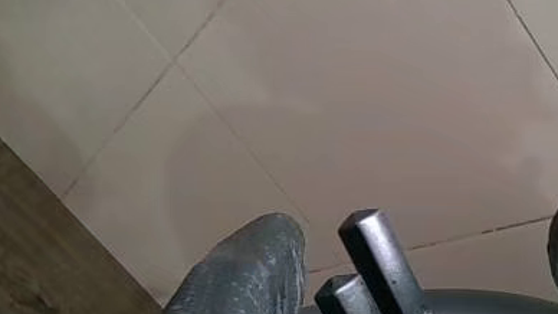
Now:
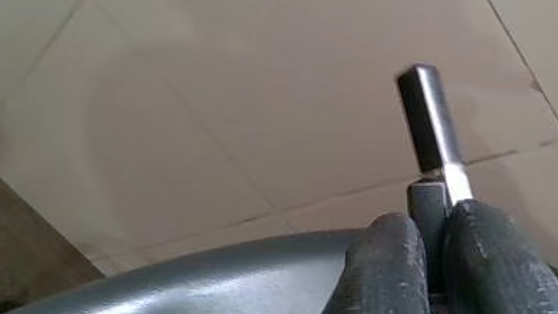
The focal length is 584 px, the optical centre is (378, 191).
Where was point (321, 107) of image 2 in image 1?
[388, 165]
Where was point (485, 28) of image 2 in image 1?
[549, 94]
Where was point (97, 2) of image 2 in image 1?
[182, 69]
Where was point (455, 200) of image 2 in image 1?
moved
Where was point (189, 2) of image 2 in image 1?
[266, 69]
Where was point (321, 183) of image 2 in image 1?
hidden
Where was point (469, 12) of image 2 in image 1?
[533, 79]
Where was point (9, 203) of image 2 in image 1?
[91, 249]
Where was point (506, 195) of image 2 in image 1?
out of view
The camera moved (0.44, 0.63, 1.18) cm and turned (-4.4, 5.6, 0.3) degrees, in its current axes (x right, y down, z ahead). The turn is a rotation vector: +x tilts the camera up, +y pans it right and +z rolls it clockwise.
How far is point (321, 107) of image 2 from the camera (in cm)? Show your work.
Match in image 1: (388, 165)
Lens distortion: small
With the camera's turn undone = (388, 165) rotated by (4.4, -5.6, -0.3) degrees = (330, 120)
Disparity in y = 120 - 107 = 13 px
Pixels from centre = 120 - 191 = -71 px
Depth = (focal length * move down - pixels from centre * move ahead) / disparity = (584 * 0.63 - (-71) * 1.18) / 13 = (367.92 - (-83.78)) / 13 = 451.7 / 13 = 34.7 cm
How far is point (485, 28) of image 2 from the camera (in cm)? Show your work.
Match in image 1: (549, 94)
Lens distortion: small
With the camera's turn undone = (549, 94) rotated by (4.4, -5.6, -0.3) degrees = (490, 49)
Disparity in y = 49 - 28 = 21 px
Pixels from centre = 49 - 191 = -142 px
Depth = (focal length * move down - pixels from centre * move ahead) / disparity = (584 * 0.63 - (-142) * 1.18) / 21 = (367.92 - (-167.56)) / 21 = 535.48 / 21 = 25.5 cm
